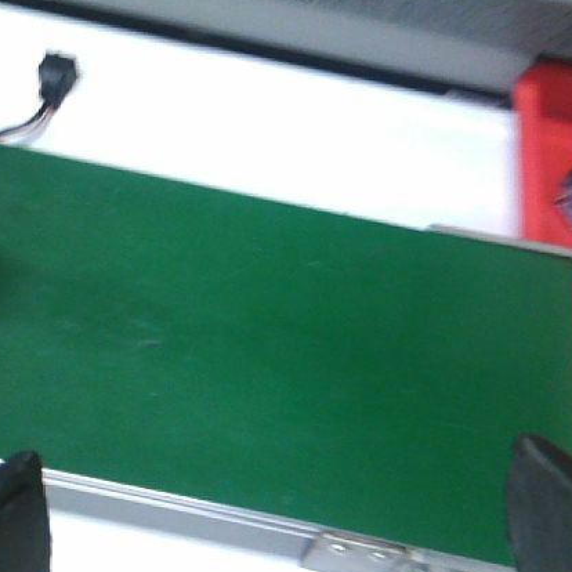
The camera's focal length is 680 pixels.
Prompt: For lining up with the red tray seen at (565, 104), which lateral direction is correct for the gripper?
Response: right

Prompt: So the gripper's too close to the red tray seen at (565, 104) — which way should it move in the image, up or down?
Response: down

